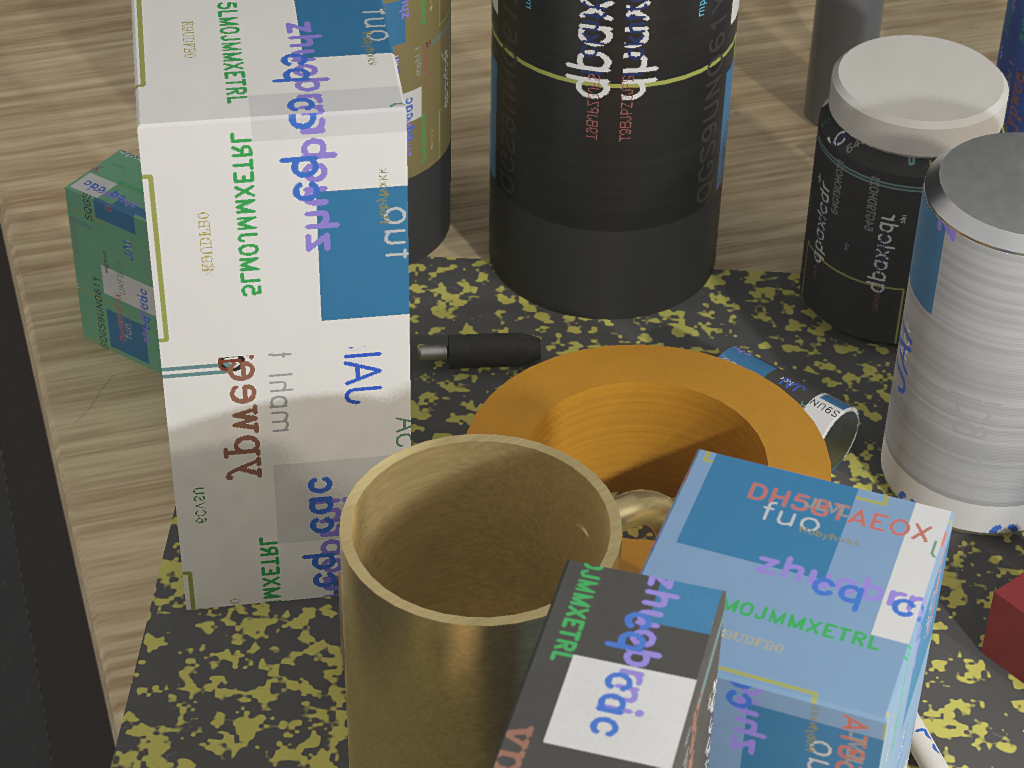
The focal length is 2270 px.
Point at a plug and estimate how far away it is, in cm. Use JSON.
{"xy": [485, 350], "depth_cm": 81.6}
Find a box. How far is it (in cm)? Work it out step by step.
Position in the image: (274, 277)
Edge pixels: (155, 305), (408, 291)
Span in the image = sqrt((408 - 155)^2 + (305 - 291)^2) = 253 px
Real span ≈ 7.2 cm
Depth = focal length * real span / span in the image = 2270 * 7.2 / 253 = 64.6 cm
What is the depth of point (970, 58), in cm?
80.8
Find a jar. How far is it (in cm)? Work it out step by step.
Position in the image: (884, 171)
Edge pixels: (812, 309), (950, 41)
Span in the image = sqrt((950 - 812)^2 + (309 - 41)^2) = 301 px
Real span ≈ 10.9 cm
Depth = focal length * real span / span in the image = 2270 * 10.9 / 301 = 82.2 cm
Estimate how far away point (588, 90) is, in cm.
78.7
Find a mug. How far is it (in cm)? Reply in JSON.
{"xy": [466, 561], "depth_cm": 64.6}
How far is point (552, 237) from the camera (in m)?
0.831
